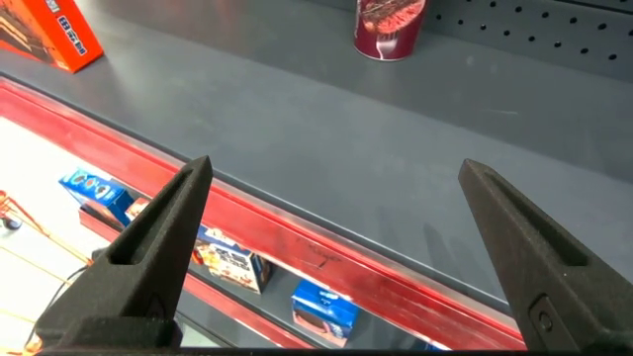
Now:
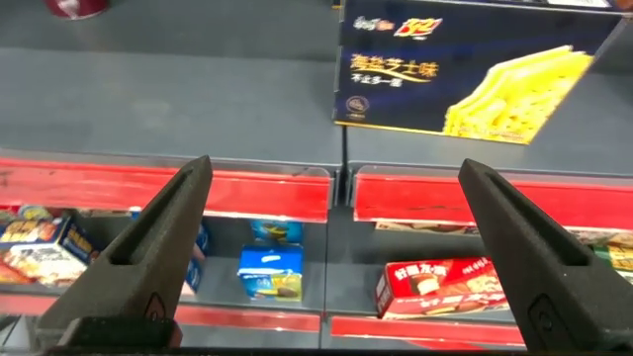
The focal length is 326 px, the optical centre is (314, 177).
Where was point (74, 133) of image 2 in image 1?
[401, 231]
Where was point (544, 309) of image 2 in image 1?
on the gripper
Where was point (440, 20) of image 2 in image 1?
out of view
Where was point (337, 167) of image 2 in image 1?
out of view
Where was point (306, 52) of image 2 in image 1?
out of view
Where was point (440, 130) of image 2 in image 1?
out of view
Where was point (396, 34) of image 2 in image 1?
out of view
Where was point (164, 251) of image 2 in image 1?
on the gripper
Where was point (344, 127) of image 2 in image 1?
out of view
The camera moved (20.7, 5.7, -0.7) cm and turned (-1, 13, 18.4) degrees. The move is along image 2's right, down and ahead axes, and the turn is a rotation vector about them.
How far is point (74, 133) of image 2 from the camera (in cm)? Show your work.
In image 1: (401, 231)
Lens distortion: small
With the camera's turn undone = (401, 231) rotated by (1, -13, -18.4) degrees = (337, 206)
Disparity in x = 337 - 74 = 263 px
Pixels from centre = 337 - 314 = 23 px
Depth = (focal length × move right - pixels from centre × move ahead) / disparity = (326 × 20.7 - 23 × (-0.7)) / 263 = (6748.2 - (-16.1)) / 263 = 6764.3 / 263 = 25.7 cm
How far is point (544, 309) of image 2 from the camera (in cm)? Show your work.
In image 1: it moves with the camera, so can't triangulate
Estimated depth ≈ 7.8 cm
